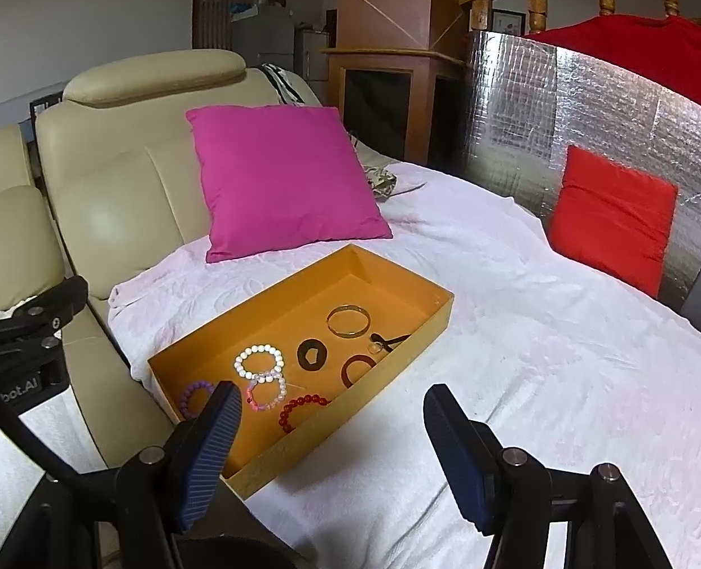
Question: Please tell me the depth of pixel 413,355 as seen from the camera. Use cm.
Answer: Somewhere near 43.2 centimetres.

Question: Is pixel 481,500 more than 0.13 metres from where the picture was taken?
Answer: Nope

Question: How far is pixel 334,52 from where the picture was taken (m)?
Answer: It's roughly 1.040 metres from the lens.

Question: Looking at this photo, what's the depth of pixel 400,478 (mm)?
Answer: Looks like 317 millimetres.

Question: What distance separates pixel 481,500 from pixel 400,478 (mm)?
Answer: Just about 287 millimetres.

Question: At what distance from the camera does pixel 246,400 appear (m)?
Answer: Pixel 246,400 sits about 0.379 metres away.

